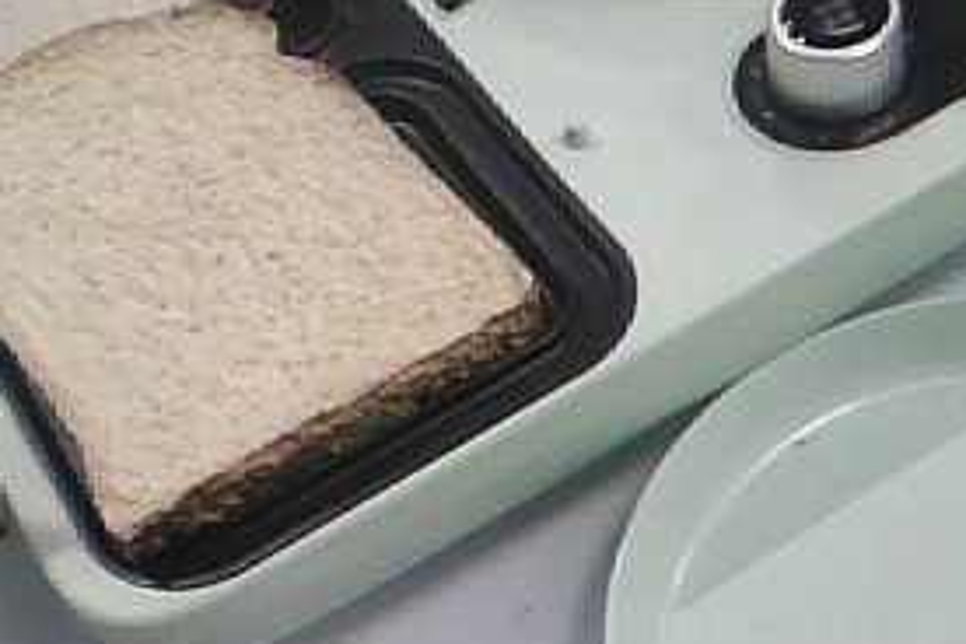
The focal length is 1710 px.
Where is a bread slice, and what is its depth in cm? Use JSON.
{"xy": [232, 278], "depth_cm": 39.2}
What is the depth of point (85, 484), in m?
0.378
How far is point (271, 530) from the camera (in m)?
0.369
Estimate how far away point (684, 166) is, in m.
0.415
